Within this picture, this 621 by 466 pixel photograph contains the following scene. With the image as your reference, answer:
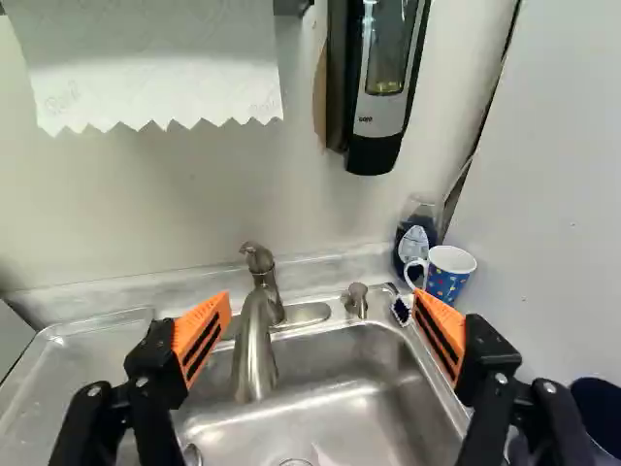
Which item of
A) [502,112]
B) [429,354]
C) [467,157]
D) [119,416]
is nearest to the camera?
[119,416]

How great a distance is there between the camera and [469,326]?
0.124 metres

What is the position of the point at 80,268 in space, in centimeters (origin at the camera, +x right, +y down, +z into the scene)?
(-48.4, 4.9, 45.3)

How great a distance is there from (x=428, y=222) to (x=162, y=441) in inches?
19.59

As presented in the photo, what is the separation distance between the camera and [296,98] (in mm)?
372

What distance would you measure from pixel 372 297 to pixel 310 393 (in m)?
0.270

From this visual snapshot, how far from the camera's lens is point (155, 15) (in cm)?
16.6

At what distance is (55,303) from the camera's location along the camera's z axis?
0.456 m

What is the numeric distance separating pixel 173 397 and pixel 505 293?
1.604 feet

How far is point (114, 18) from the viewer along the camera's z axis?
0.162 m

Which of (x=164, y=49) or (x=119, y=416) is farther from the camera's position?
(x=164, y=49)

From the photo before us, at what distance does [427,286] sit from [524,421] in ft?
1.333

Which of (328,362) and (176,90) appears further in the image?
(328,362)

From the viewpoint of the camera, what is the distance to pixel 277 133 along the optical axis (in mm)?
396

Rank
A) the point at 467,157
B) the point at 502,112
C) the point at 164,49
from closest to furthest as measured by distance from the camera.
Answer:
1. the point at 164,49
2. the point at 502,112
3. the point at 467,157

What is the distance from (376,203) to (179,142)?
0.394 meters

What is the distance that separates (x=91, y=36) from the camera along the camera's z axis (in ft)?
0.544

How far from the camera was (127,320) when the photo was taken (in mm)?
494

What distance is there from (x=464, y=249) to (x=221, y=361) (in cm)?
54.7

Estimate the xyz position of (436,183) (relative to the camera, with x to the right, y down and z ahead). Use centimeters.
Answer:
(25.9, -13.7, 51.8)

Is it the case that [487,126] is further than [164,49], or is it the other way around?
[487,126]

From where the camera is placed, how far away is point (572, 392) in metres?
0.250

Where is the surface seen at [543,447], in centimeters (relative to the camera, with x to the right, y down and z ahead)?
(8.7, 7.9, 8.5)
